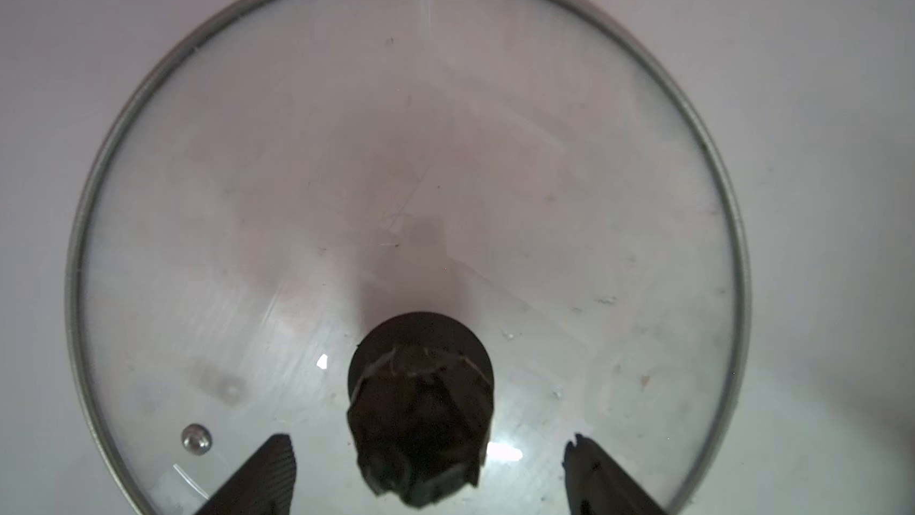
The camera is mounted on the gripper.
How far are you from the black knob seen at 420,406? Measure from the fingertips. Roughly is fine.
2cm

